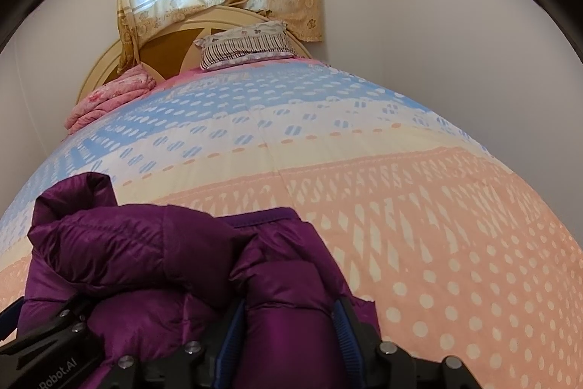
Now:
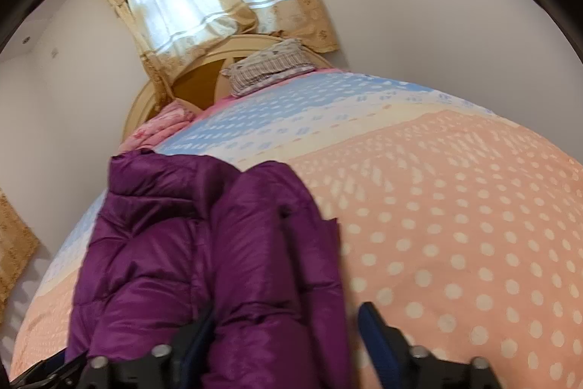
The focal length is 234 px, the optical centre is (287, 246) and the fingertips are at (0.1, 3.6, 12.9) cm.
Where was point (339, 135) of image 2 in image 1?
[344, 149]
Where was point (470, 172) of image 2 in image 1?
[497, 244]
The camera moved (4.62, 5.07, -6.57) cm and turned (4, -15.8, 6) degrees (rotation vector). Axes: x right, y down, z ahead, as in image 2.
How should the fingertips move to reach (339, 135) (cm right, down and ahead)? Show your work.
In image 1: (344, 149)
Lens distortion: significant, but it mostly cancels in the depth
Corrected for the turn = (344, 149) rotated by (-4, 15.8, -6) degrees = (405, 149)
Disparity in x = 405 - 339 = 66 px
Pixels from centre = 405 - 287 = 118 px
Depth = (focal length * move right - pixels from centre * move ahead) / disparity = (234 * 4.62 - 118 * (-6.57)) / 66 = (1081.08 - (-775.26)) / 66 = 1856.34 / 66 = 28.1 cm
Right of the camera: about 7.0 cm
Down from the camera: about -14.9 cm
From the fingertips = (right, down, depth) - fingertips = (7.0, -14.9, 28.1) - (0.1, 3.6, 12.9) = (6.9, -18.5, 15.2) cm
Between the fingers? no
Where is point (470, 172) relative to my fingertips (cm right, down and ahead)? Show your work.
In image 1: (497, 244)
Lens distortion: too large to triangulate
Estimated depth: about 14.8 cm
Right of the camera: about 15.8 cm
Down from the camera: about -6.4 cm
From the fingertips = (right, down, depth) - fingertips = (15.8, -6.4, 14.8) - (0.1, 3.6, 12.9) = (15.7, -10.0, 1.9) cm
Between the fingers? no
